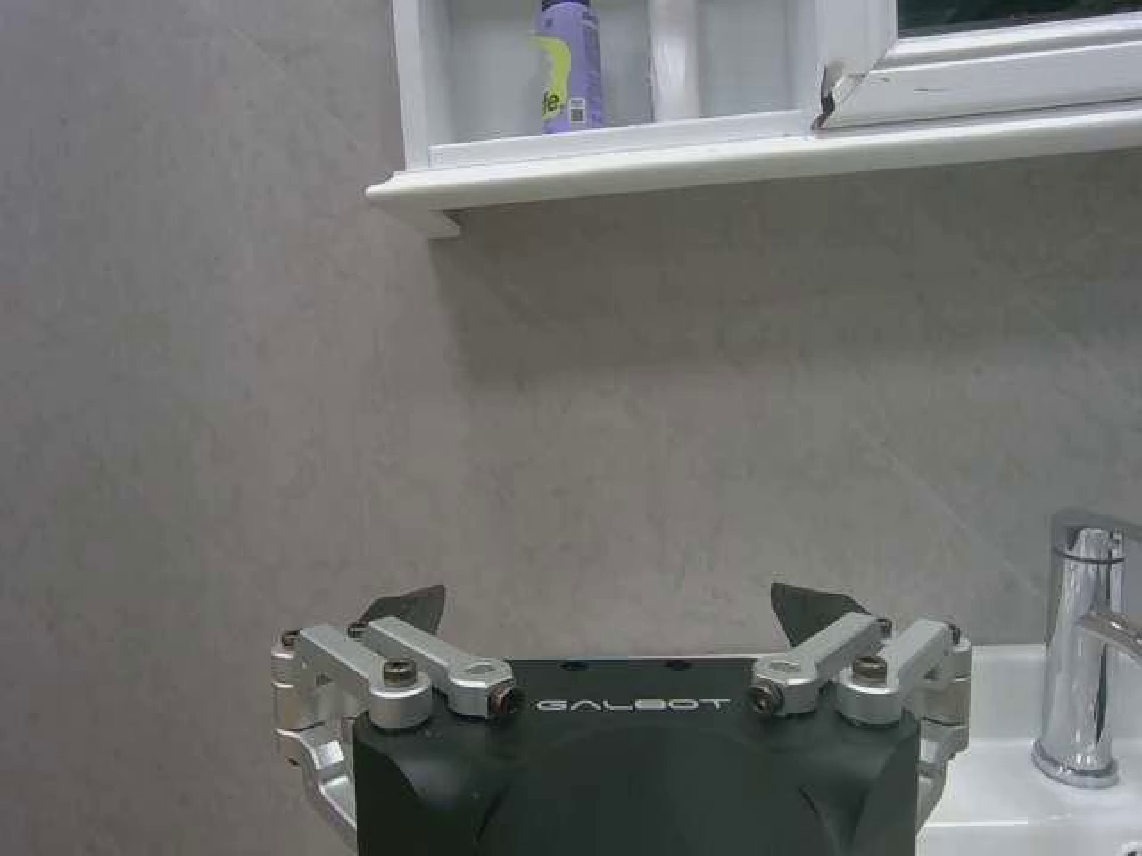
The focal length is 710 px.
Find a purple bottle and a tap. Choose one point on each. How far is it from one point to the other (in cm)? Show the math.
Purple bottle: pixel (568, 25), depth: about 48.5 cm
Tap: pixel (1089, 628), depth: about 47.5 cm
Offset across the image: about 54.9 cm
Depth offset = 48.5 - 47.5 = 1.0 cm
Total distance = sqrt(offset across the image^2 + depth offset^2) = sqrt(54.9^2 + 1.0^2) = 54.9 cm
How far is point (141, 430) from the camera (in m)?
0.631
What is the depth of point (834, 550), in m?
0.578
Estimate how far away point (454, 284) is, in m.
0.589
